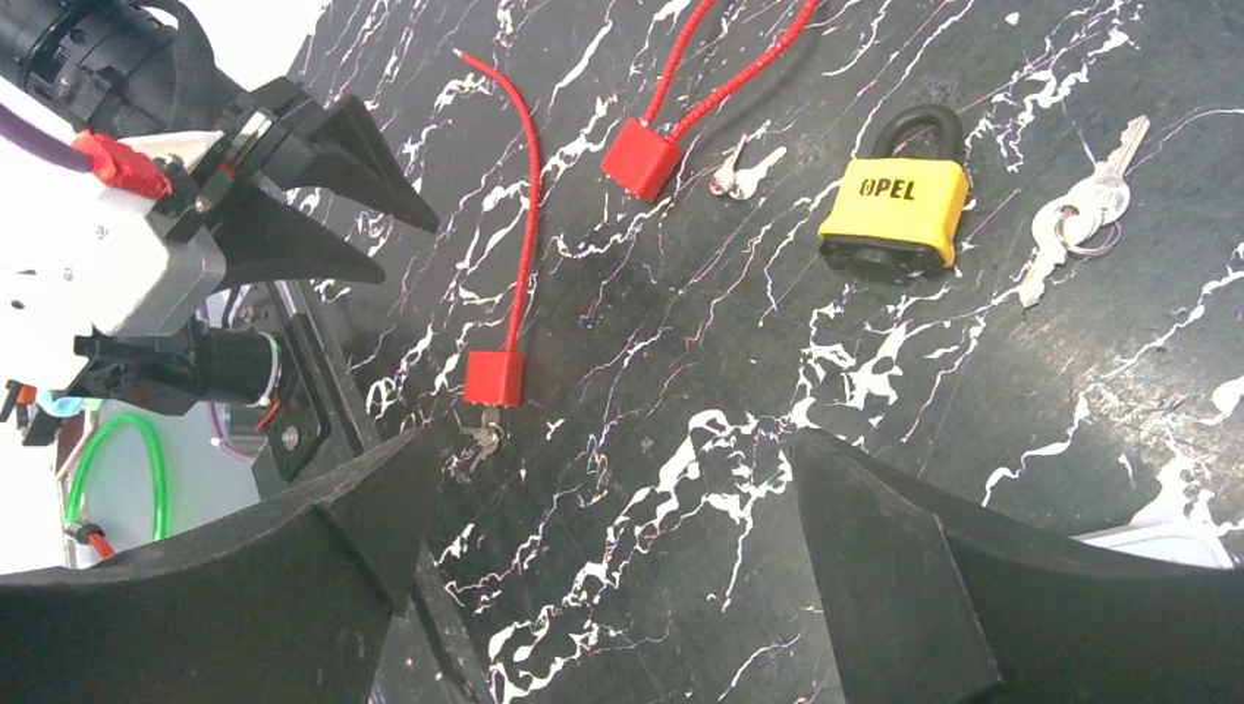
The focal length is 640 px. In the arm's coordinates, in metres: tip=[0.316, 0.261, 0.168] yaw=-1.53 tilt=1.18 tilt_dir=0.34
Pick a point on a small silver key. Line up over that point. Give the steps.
Small silver key: pixel (723, 176)
Going straight down, the gripper lands at: (821, 463)
Error right in the picture ≈ -0.035 m
Error up in the picture ≈ 0.141 m
Picture right, in the arm's axes = (cos(yaw), sin(yaw)) = (cos(-1.53), sin(-1.53)) = (0.041, -0.999)
Picture up, in the arm's axes = (-sin(yaw), cos(yaw)) = (0.999, 0.041)
Move = error right * picture right + error up * picture up = -0.035 * (0.041, -0.999) + 0.141 * (0.999, 0.041) = (0.139, 0.041) m
New position = tip + move = (0.316, 0.261) + (0.139, 0.041) = (0.455, 0.302) m
Length of the move = sqrt(0.139^2 + 0.041^2) = 0.145 m
Lined up before the move (within 0.02 m)? 0.145 >= 0.02, so no
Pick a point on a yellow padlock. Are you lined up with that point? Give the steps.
Yellow padlock: pixel (892, 223)
Going straight down, the gripper lands at: (821, 463)
Error right in the picture ≈ 0.045 m
Error up in the picture ≈ 0.085 m
Picture right, in the arm's axes = (cos(yaw), sin(yaw)) = (cos(-1.53), sin(-1.53)) = (0.041, -0.999)
Picture up, in the arm's axes = (-sin(yaw), cos(yaw)) = (0.999, 0.041)
Move = error right * picture right + error up * picture up = 0.045 * (0.041, -0.999) + 0.085 * (0.999, 0.041) = (0.087, -0.041) m
New position = tip + move = (0.316, 0.261) + (0.087, -0.041) = (0.403, 0.220) m
Length of the move = sqrt(0.087^2 + (-0.041)^2) = 0.096 m
Lined up (within 0.02 m)? 0.096 >= 0.02, so no
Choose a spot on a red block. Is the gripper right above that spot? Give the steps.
Red block: pixel (641, 160)
Going straight down, the gripper lands at: (821, 463)
Error right in the picture ≈ -0.073 m
Error up in the picture ≈ 0.154 m
Picture right, in the arm's axes = (cos(yaw), sin(yaw)) = (cos(-1.53), sin(-1.53)) = (0.041, -0.999)
Picture up, in the arm's axes = (-sin(yaw), cos(yaw)) = (0.999, 0.041)
Move = error right * picture right + error up * picture up = -0.073 * (0.041, -0.999) + 0.154 * (0.999, 0.041) = (0.151, 0.079) m
New position = tip + move = (0.316, 0.261) + (0.151, 0.079) = (0.467, 0.340) m
Length of the move = sqrt(0.151^2 + 0.079^2) = 0.170 m
Lined up (within 0.02 m)? 0.170 >= 0.02, so no
